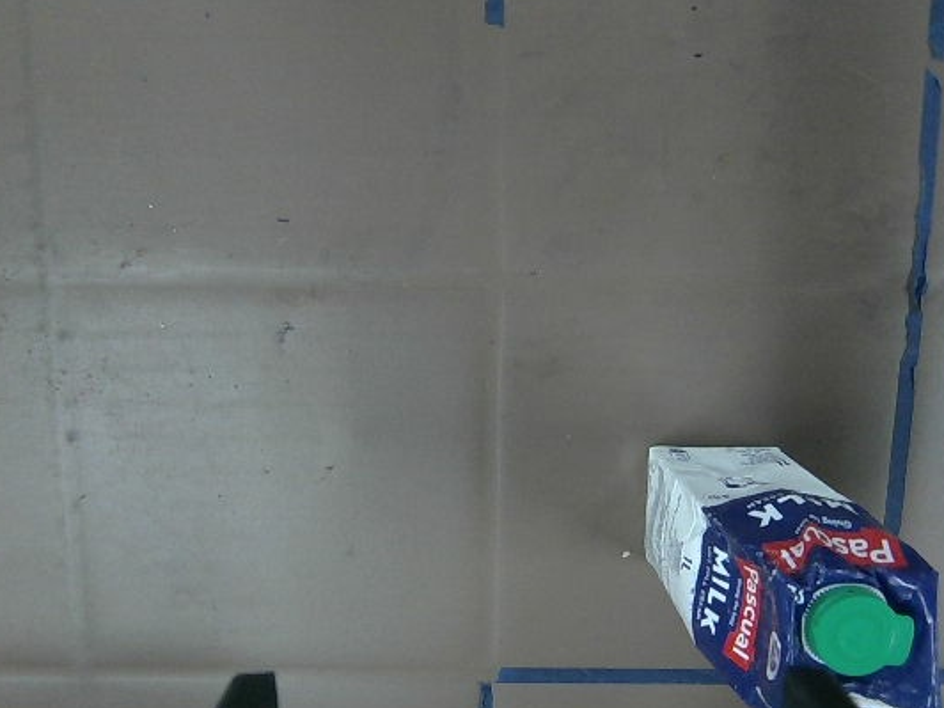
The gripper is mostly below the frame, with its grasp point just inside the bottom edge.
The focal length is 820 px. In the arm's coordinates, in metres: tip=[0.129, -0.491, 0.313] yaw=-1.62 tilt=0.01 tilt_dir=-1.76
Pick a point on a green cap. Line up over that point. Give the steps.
Green cap: pixel (852, 630)
Going straight down, the gripper lands at: (485, 440)
Gap right in the picture ~ 0.123 m
Gap up in the picture ~ -0.041 m
Picture right, in the arm's axes = (cos(yaw), sin(yaw)) = (cos(-1.62), sin(-1.62)) = (-0.049, -0.999)
Picture up, in the arm's axes = (-sin(yaw), cos(yaw)) = (0.999, -0.049)
Move = gap right * picture right + gap up * picture up = 0.123 * (-0.049, -0.999) + (-0.041) * (0.999, -0.049) = (-0.047, -0.121) m
New position = tip + move = (0.129, -0.491) + (-0.047, -0.121) = (0.082, -0.612) m
Distance to move = sqrt((-0.047)**2 + (-0.121)**2) = 0.130 m
Lined up before the move (within 0.02 m)? 0.130 >= 0.02, so no
